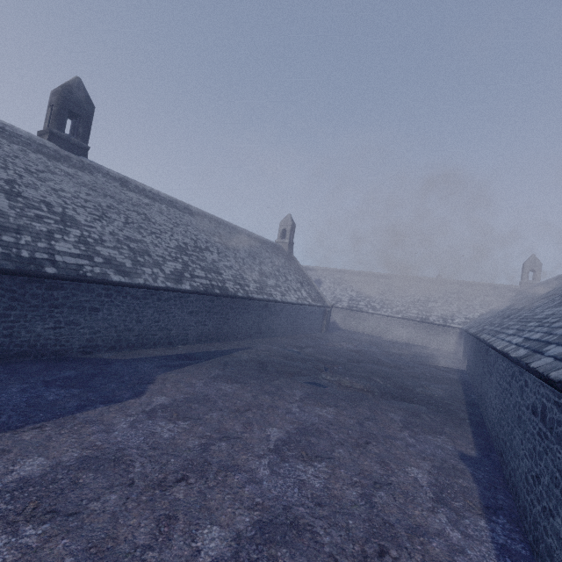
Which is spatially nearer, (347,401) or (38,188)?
(347,401)

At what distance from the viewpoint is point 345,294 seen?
4138cm

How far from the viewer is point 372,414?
9273mm

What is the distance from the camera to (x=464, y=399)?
12844mm

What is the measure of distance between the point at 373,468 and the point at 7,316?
11127mm

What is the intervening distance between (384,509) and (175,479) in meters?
3.70

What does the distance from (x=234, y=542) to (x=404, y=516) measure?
2994 mm

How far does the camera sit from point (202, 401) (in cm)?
817

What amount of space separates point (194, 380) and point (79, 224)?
8.29 m

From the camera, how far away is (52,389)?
293 inches

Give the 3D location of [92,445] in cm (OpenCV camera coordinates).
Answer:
(-363, 317, 541)

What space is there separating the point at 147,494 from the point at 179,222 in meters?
16.8

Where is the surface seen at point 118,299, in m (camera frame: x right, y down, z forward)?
(-6.63, 0.77, 11.43)

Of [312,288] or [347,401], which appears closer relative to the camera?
[347,401]

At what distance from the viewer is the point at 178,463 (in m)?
5.31

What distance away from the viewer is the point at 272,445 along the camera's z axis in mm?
6438

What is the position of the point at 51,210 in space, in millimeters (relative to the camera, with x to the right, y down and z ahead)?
(-9181, -2826, 11234)

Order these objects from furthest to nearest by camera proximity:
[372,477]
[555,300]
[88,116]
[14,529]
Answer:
[88,116] → [555,300] → [372,477] → [14,529]

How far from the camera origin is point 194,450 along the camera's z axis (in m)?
5.80

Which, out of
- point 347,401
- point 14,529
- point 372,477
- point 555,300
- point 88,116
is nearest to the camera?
point 14,529

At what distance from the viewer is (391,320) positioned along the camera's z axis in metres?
36.0

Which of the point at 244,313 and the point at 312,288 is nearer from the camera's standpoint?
the point at 244,313

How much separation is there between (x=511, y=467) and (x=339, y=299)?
34.7m
